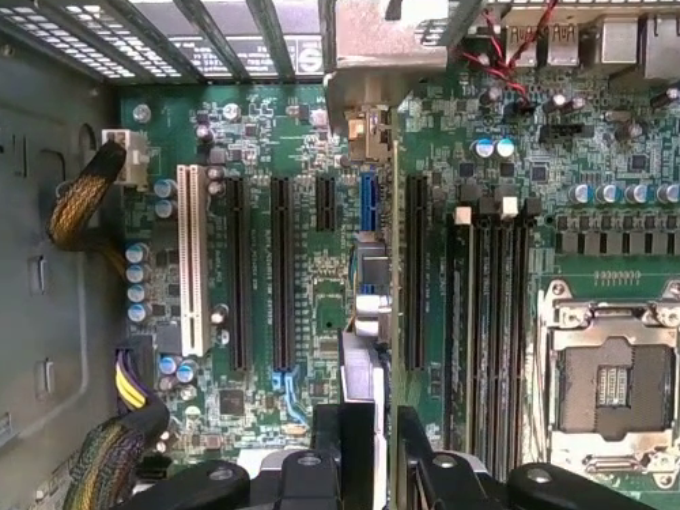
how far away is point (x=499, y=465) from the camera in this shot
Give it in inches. I'd say 10.2 inches.
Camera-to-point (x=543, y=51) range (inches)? About 9.1 inches.
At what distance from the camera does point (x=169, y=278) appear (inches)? Estimated at 9.7 inches.
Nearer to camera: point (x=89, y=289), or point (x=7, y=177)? It's point (x=7, y=177).
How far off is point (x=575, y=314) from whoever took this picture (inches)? About 9.8 inches from the camera.
